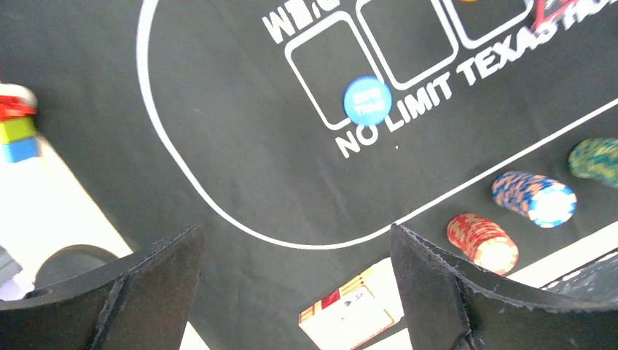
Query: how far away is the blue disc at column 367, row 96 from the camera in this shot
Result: The distance between the lens and the blue disc at column 367, row 96 is 12.3 inches.
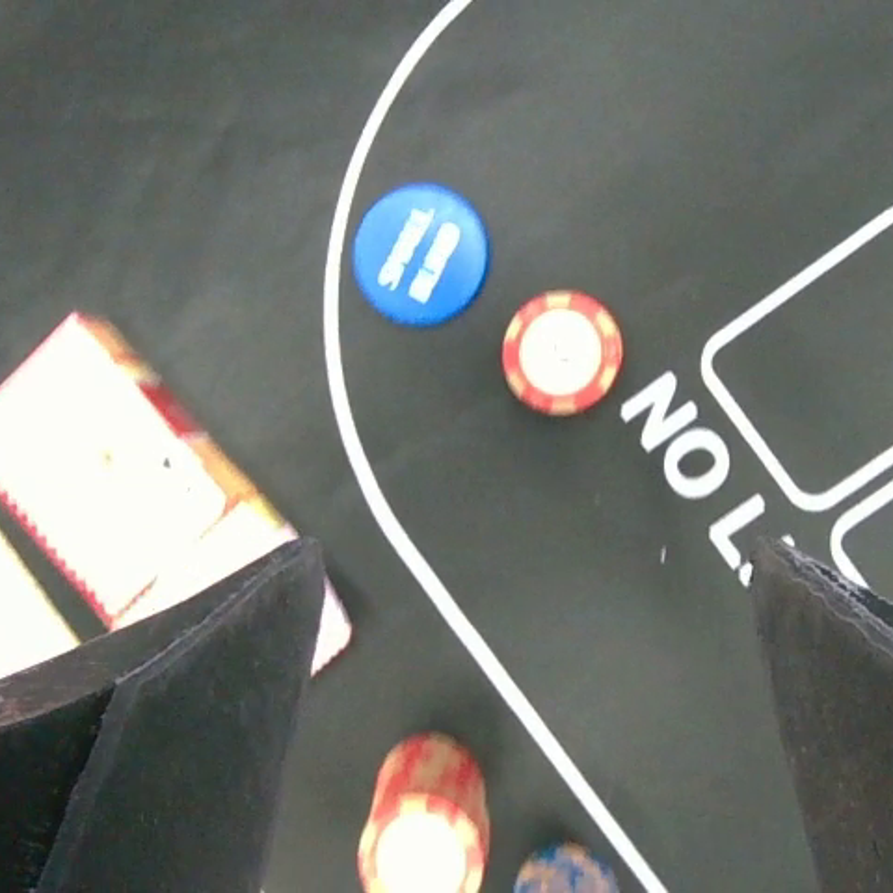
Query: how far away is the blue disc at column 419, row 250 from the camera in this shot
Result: The distance between the lens and the blue disc at column 419, row 250 is 11.4 inches.
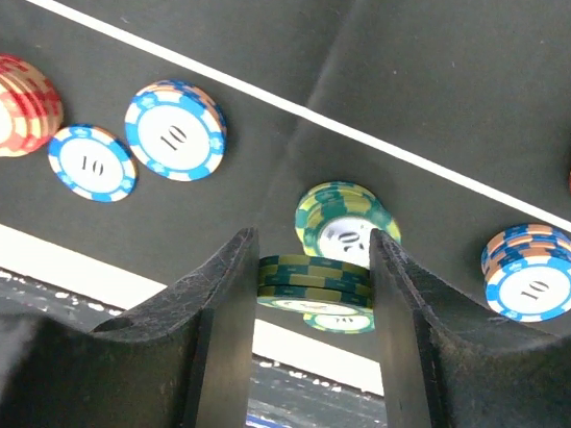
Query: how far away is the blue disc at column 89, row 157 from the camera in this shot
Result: The distance between the lens and the blue disc at column 89, row 157 is 7.9 inches.
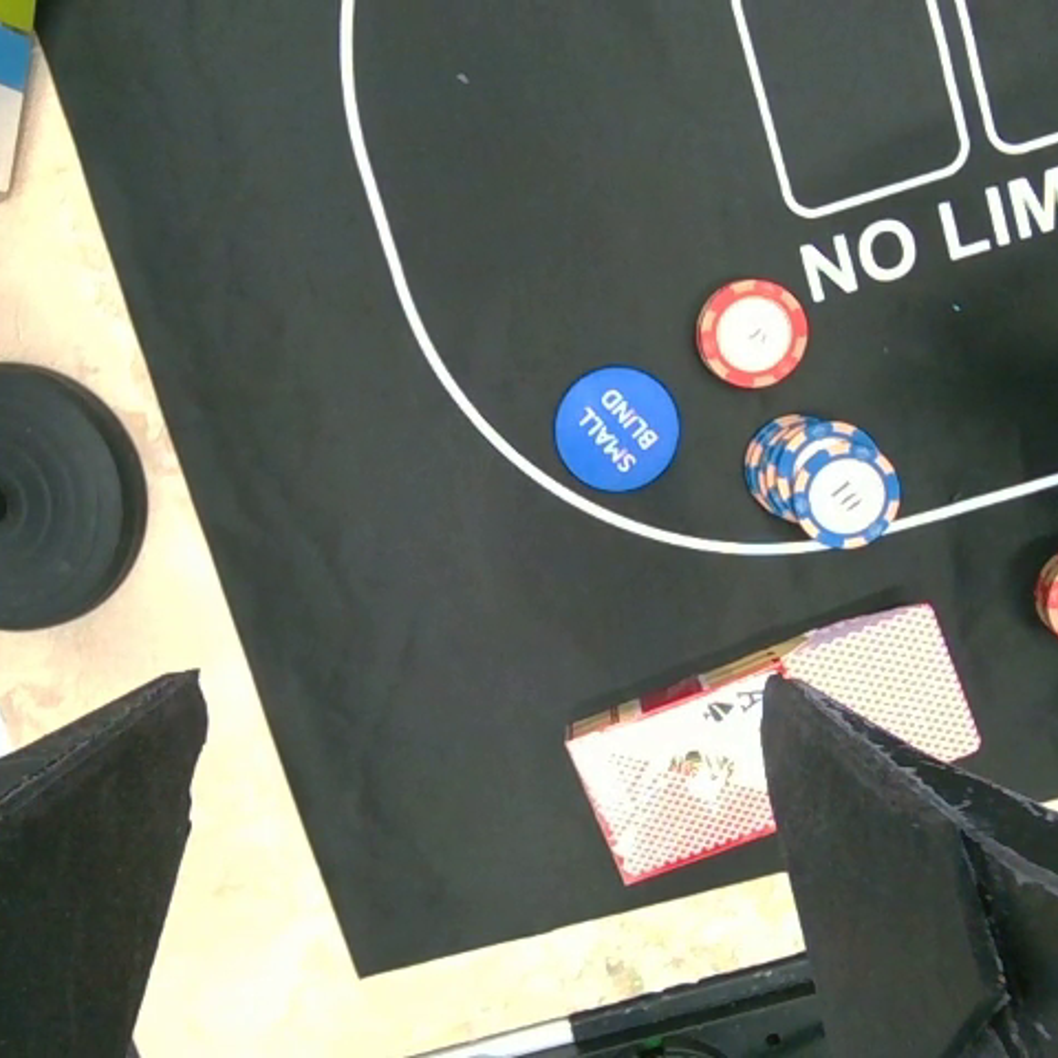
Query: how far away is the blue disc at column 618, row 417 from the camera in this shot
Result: The distance between the lens and the blue disc at column 618, row 417 is 14.7 inches.
